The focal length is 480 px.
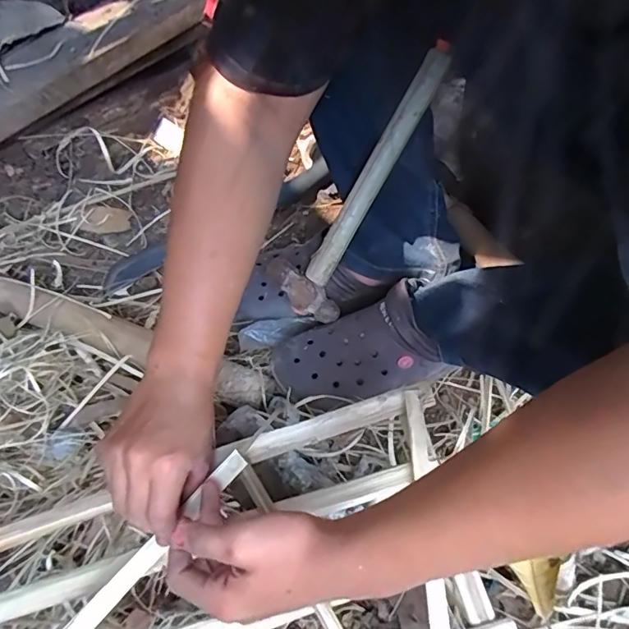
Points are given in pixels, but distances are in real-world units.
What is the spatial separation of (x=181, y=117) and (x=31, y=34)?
0.242 meters

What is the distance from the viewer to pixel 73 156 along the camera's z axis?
0.747 m

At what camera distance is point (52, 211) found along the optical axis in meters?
0.710

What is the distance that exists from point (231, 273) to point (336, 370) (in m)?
0.185

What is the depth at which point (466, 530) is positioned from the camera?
0.773ft

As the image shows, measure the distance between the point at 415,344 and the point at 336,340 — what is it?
3.30 inches

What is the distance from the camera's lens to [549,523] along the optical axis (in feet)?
0.696

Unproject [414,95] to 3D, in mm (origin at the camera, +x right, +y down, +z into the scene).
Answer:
(95, -208, 457)

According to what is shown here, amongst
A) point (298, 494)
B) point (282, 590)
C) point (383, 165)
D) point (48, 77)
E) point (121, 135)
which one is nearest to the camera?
point (282, 590)

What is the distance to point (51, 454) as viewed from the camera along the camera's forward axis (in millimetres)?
481

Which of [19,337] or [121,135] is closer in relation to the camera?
[19,337]

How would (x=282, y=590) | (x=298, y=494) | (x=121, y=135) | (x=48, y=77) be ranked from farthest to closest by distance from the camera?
(x=121, y=135) > (x=48, y=77) > (x=298, y=494) > (x=282, y=590)

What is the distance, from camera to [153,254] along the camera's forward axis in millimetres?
676

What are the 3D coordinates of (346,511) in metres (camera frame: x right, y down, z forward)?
(0.027, 0.163, 0.397)

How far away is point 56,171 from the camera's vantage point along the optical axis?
759 millimetres

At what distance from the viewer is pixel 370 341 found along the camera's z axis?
1.625 ft

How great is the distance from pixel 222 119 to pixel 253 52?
0.049m

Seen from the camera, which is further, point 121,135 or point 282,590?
point 121,135

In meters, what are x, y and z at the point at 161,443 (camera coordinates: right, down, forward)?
(-0.107, 0.090, 0.337)

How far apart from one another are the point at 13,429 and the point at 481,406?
0.474 metres

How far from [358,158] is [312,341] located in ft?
0.670

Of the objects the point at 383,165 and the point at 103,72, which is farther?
the point at 103,72

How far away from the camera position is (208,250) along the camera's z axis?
0.347 m
